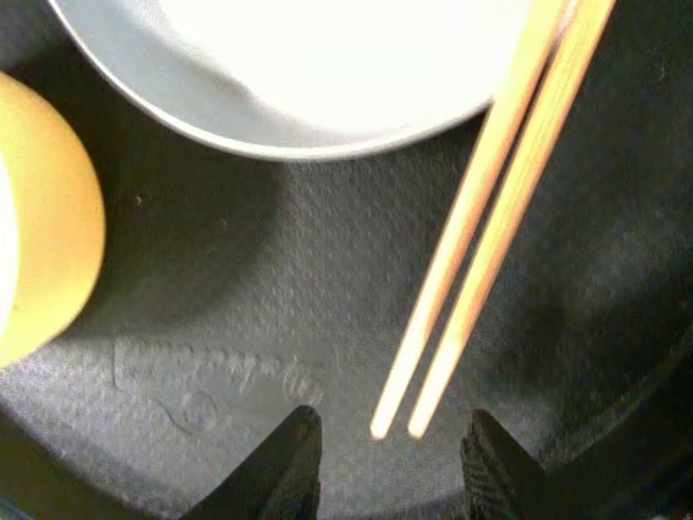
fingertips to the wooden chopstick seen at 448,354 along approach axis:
2.0 inches
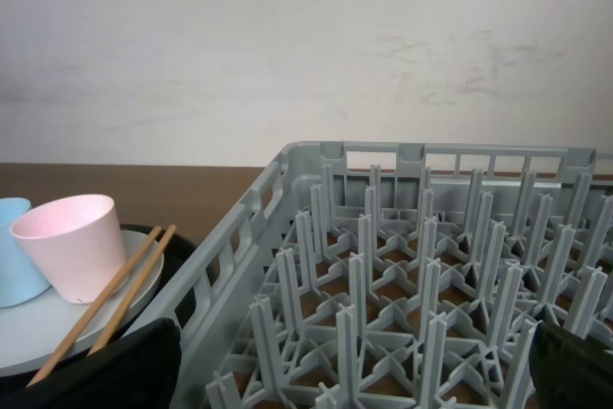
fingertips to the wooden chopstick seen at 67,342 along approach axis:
5.3 inches
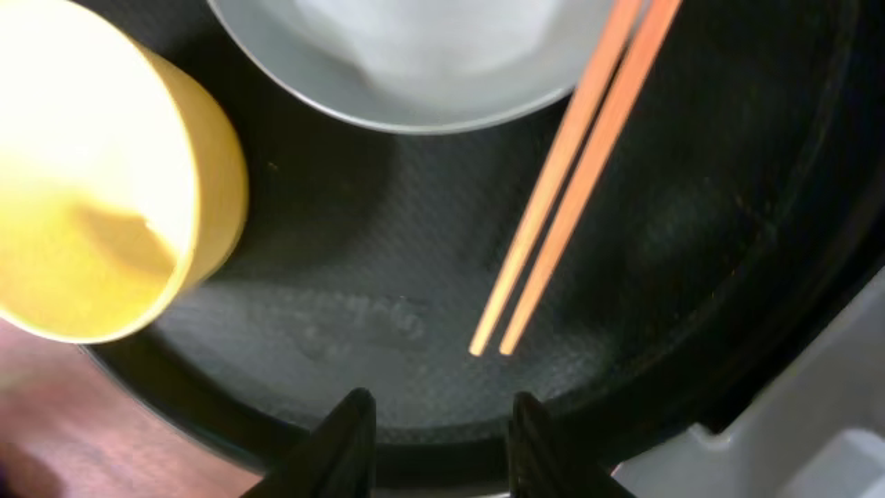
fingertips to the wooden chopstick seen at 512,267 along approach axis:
3.3 inches
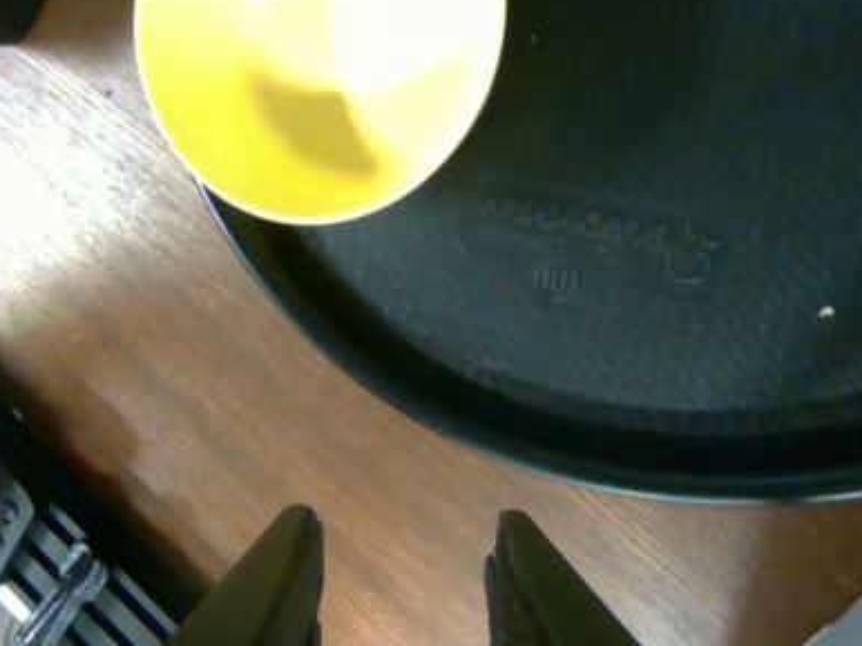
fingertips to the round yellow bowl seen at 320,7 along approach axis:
7.8 inches
